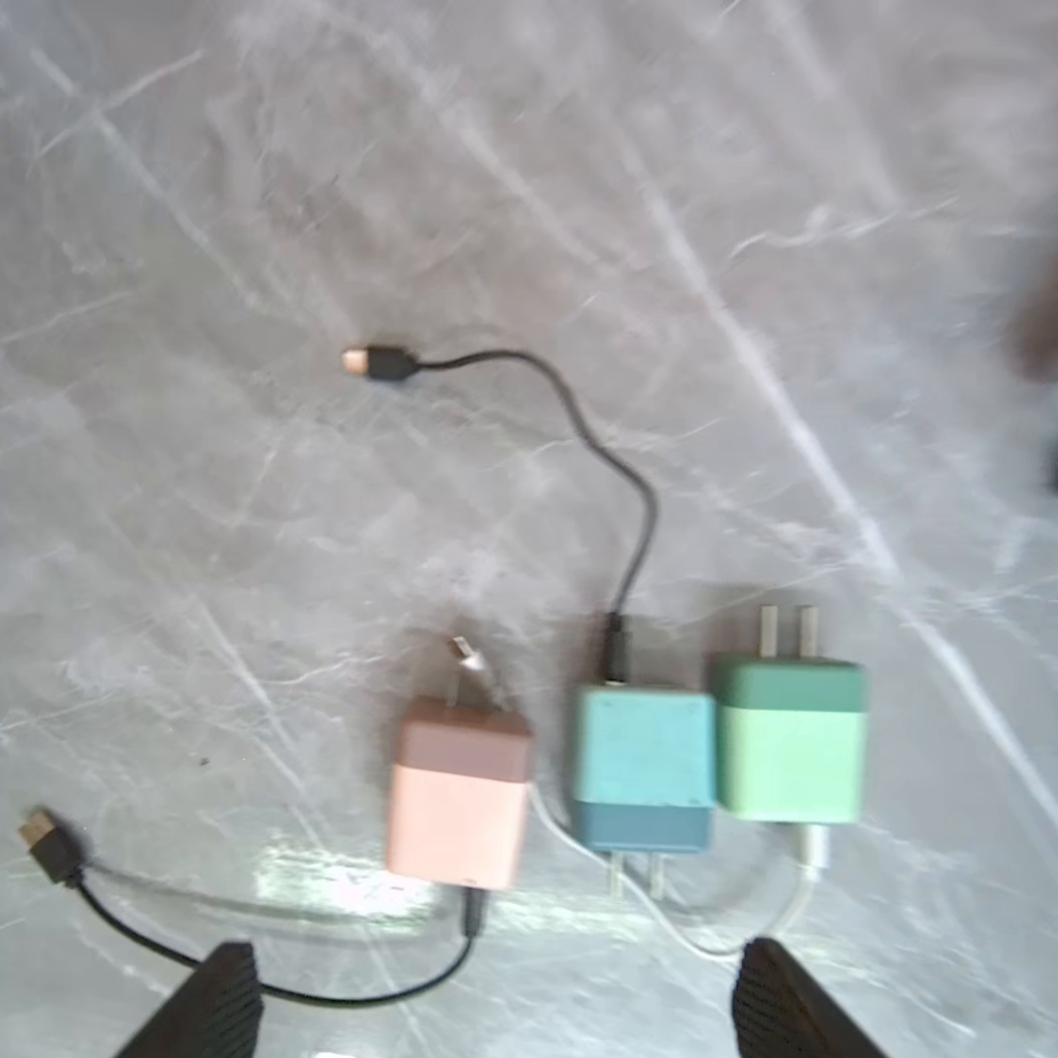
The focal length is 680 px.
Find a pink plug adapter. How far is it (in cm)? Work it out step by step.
Position in the image: (460, 773)
Endpoints: (392, 783), (526, 806)
Size in pixels = √((526 - 392)² + (806 - 783)²) = 136 px
Physical size ≈ 4.0 cm
Distance from the camera = focal length × physical size / size in pixels = 680 × 4.0 / 136 = 20.0 cm
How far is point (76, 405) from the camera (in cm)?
22.7
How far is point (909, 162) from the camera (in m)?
0.238
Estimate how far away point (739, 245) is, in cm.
23.5
